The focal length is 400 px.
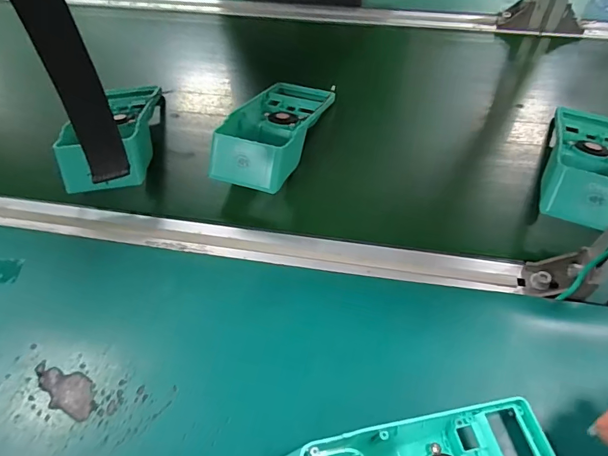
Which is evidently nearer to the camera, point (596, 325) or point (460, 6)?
point (596, 325)

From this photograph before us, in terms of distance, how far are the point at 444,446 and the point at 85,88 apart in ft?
1.06

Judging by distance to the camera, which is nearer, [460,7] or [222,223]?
[222,223]

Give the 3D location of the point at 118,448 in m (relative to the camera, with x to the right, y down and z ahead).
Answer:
(-0.136, 0.162, 0.296)

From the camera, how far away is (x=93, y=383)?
12.69 inches

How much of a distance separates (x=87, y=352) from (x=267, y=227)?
0.645 ft

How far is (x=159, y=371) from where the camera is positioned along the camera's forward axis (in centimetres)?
32.7

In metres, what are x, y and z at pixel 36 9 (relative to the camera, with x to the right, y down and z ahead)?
(-0.137, -0.112, 0.222)

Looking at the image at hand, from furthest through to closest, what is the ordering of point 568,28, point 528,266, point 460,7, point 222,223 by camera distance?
point 460,7 → point 568,28 → point 222,223 → point 528,266

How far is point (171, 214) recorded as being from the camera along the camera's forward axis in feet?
1.44

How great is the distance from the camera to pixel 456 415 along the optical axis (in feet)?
0.87

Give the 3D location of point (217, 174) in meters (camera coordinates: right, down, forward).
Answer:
(-0.088, -0.054, 0.426)

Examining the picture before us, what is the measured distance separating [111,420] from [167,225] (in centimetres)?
18.5

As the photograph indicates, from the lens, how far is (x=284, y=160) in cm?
41.0

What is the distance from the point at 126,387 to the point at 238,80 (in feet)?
2.06

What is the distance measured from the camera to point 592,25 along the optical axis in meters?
0.58

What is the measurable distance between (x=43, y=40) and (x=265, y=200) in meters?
0.24

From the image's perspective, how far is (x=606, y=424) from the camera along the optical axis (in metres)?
0.23

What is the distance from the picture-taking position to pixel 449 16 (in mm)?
636

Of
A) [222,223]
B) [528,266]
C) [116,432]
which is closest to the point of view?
[116,432]

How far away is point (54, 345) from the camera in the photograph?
0.34 metres

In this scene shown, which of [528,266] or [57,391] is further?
[528,266]

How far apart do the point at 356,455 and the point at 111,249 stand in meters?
0.30
